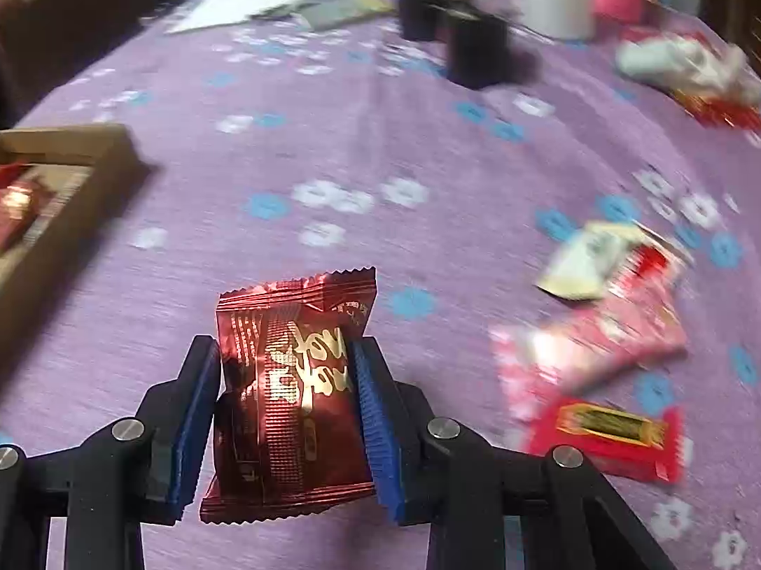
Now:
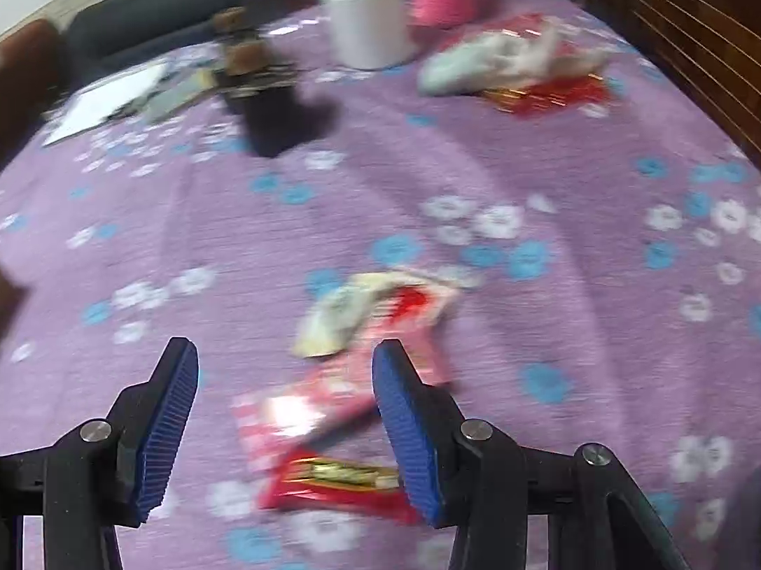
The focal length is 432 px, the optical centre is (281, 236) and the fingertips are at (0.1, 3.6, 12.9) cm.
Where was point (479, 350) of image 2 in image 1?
[701, 322]
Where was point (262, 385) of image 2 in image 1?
[509, 320]
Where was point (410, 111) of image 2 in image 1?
[610, 85]
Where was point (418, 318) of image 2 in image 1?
[663, 279]
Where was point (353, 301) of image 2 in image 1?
[609, 246]
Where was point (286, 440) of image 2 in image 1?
[553, 384]
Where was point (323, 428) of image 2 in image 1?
[595, 374]
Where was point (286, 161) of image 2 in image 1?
[491, 97]
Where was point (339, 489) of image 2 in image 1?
[614, 440]
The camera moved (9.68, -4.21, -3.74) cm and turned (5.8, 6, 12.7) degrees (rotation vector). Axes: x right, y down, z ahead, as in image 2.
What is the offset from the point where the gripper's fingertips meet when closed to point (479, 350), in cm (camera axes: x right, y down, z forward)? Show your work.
Same point in image 1: (701, 322)
Lens distortion: too large to triangulate
Estimated depth ≈ 18.4 cm
Right of the camera ≈ 9.4 cm
Down from the camera ≈ 5.4 cm
From the fingertips = (right, down, depth) - fingertips = (9.4, 5.4, 18.4) - (0.1, 3.6, 12.9) = (9.3, 1.8, 5.5) cm
Between the fingers? no
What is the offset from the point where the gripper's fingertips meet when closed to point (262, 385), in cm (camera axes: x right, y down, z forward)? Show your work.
Same point in image 1: (509, 320)
Lens distortion: too large to triangulate
Estimated depth ≈ 20.9 cm
Right of the camera ≈ -0.9 cm
Down from the camera ≈ 7.6 cm
From the fingertips = (right, down, depth) - fingertips = (-0.9, 7.6, 20.9) - (0.1, 3.6, 12.9) = (-1.0, 4.0, 8.0) cm
Between the fingers? no
